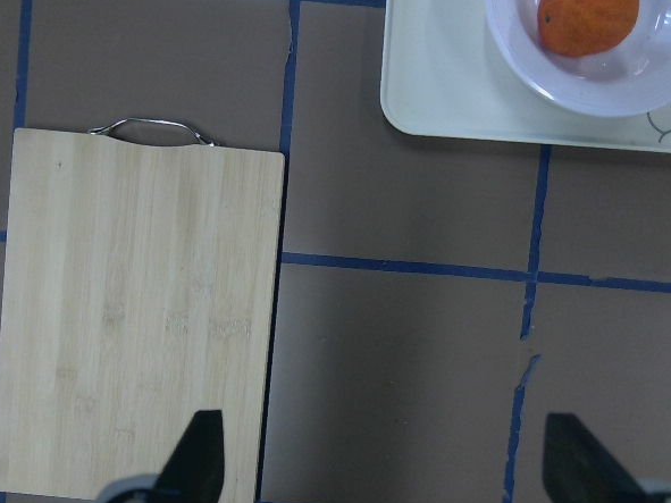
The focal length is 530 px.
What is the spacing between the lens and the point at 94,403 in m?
0.48

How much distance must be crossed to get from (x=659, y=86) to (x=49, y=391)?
616 mm

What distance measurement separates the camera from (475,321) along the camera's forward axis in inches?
19.52

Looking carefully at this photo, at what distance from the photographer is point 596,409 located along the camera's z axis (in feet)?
1.65

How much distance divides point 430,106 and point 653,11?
0.23m

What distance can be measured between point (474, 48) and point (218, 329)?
1.140ft

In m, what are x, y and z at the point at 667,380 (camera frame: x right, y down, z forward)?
(0.317, 0.124, 0.504)

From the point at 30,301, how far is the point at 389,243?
33.2 centimetres

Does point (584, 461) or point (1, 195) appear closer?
point (584, 461)

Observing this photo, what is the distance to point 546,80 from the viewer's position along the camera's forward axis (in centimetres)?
47.2

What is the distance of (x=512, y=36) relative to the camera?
0.48 meters

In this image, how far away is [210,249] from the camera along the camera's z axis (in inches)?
18.66

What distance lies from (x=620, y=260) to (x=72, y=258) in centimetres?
50.6

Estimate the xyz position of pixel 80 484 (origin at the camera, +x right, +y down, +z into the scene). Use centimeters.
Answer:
(-23.6, 21.6, 48.2)

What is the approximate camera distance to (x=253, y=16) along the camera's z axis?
479mm

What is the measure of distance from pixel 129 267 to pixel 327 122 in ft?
0.73

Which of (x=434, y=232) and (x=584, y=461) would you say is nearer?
(x=584, y=461)

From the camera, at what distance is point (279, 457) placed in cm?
49.7

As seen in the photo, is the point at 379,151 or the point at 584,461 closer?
the point at 584,461

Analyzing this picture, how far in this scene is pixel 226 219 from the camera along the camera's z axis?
47.4cm

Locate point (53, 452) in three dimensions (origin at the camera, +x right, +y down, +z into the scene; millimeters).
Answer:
(-260, 185, 480)
